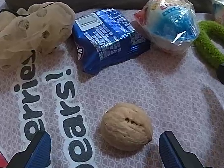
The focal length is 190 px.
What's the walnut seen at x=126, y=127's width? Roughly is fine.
3cm
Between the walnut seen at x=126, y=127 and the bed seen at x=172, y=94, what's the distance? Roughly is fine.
6cm
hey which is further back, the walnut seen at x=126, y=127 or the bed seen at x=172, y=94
The bed
